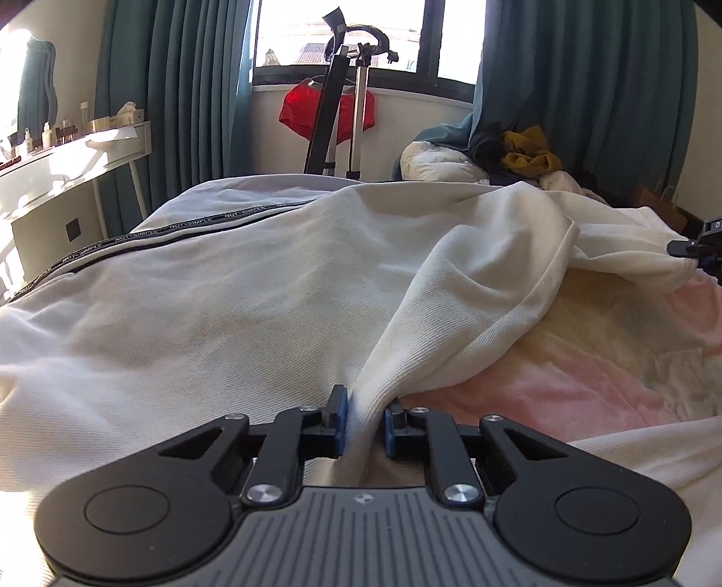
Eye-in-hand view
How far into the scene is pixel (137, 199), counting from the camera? approx. 1.4 meters
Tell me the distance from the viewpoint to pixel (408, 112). approx. 1.3 meters
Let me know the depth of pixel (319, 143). approx. 0.7 meters
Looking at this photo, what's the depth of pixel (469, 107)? approx. 1.3 meters
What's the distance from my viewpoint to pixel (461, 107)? approx. 1.3 meters
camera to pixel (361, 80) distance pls approx. 1.0 meters
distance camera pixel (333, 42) approx. 0.9 meters
